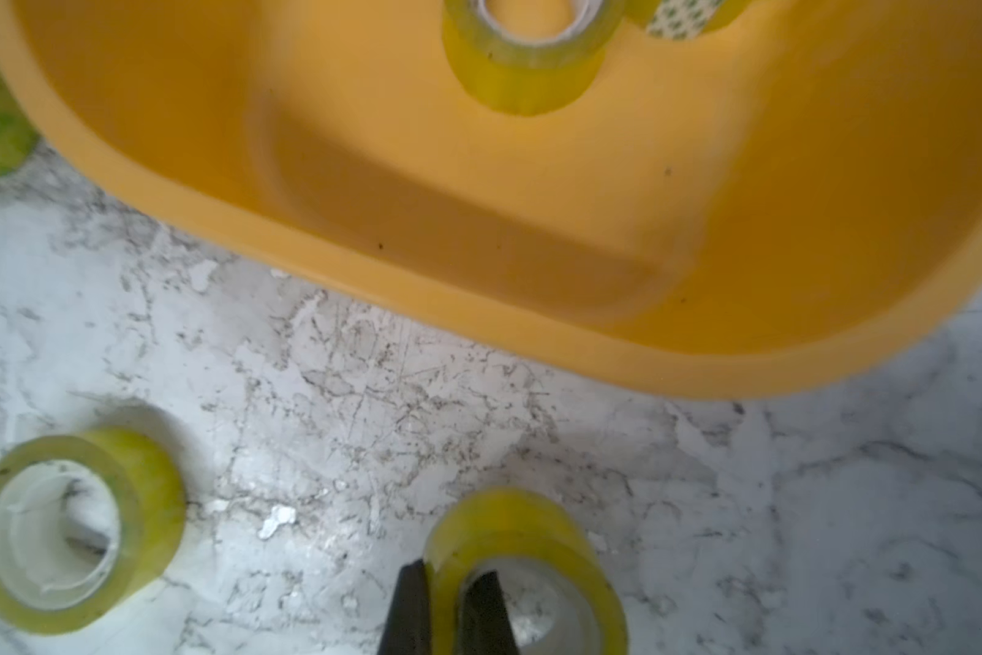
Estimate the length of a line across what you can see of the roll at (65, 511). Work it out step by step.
True span ≈ 4.7 cm
Edge pixels: (19, 445), (126, 598)
Span in pixels = √((126 − 19)² + (598 − 445)²) = 187 px
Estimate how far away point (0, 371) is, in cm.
12.8
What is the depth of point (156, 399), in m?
0.13
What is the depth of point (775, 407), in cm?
12.1
